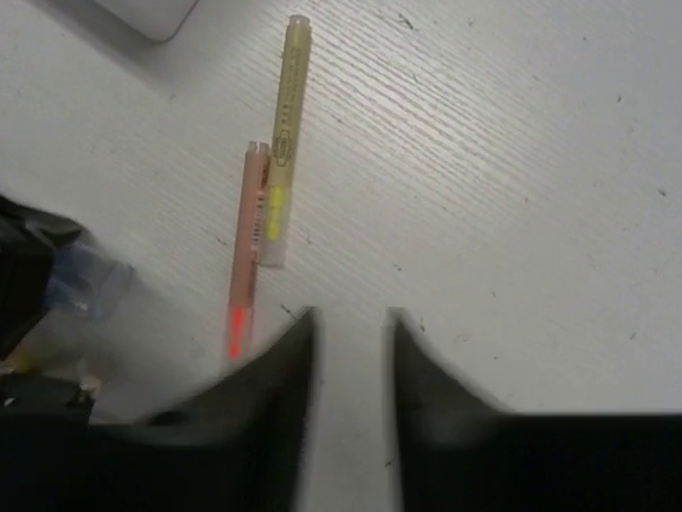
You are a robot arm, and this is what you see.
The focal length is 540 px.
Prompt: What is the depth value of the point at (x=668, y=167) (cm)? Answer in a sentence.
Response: In camera coordinates, the point at (x=668, y=167) has a depth of 26.0 cm.

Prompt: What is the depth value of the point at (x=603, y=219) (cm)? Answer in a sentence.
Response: In camera coordinates, the point at (x=603, y=219) has a depth of 26.4 cm.

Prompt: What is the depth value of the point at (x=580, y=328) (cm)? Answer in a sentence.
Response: In camera coordinates, the point at (x=580, y=328) has a depth of 26.9 cm.

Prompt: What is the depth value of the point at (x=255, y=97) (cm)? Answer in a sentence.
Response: In camera coordinates, the point at (x=255, y=97) has a depth of 26.9 cm.

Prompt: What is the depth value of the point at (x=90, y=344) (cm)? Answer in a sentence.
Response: In camera coordinates, the point at (x=90, y=344) has a depth of 28.3 cm.

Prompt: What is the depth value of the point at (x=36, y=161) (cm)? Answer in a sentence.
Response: In camera coordinates, the point at (x=36, y=161) has a depth of 27.7 cm.

